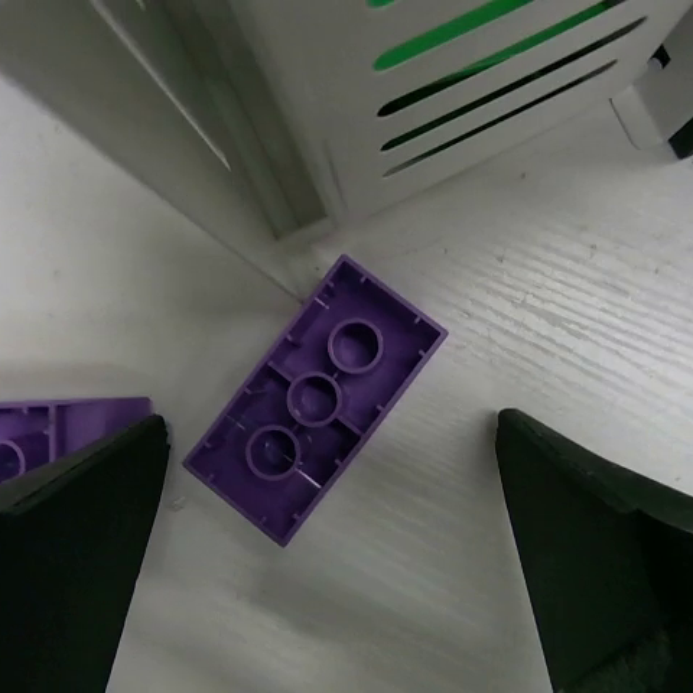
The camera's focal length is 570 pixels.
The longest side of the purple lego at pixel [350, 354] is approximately 63 mm.
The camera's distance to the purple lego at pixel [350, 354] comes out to 137 mm.
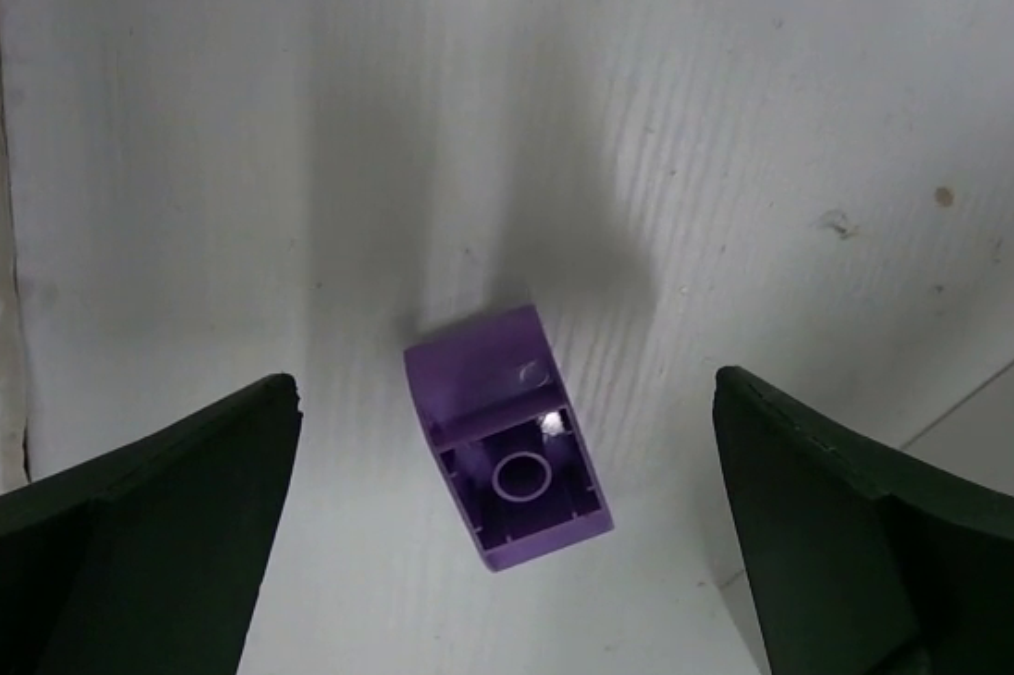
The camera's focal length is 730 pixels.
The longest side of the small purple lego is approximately 57 mm.
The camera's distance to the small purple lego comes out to 156 mm.
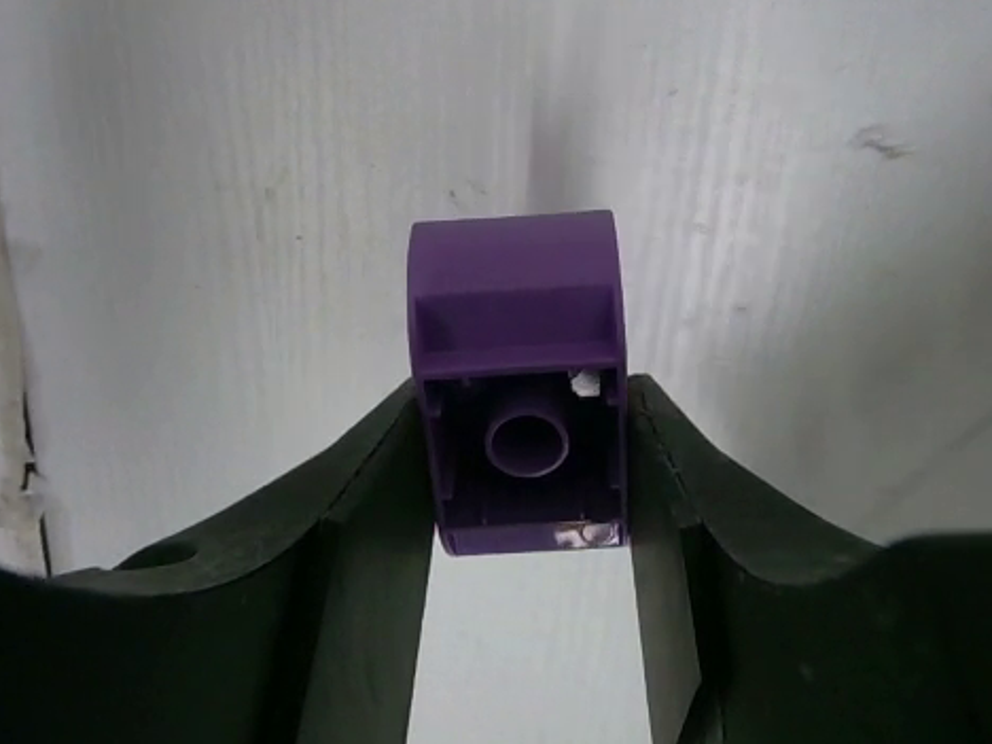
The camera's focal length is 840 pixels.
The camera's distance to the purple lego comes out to 114 mm.
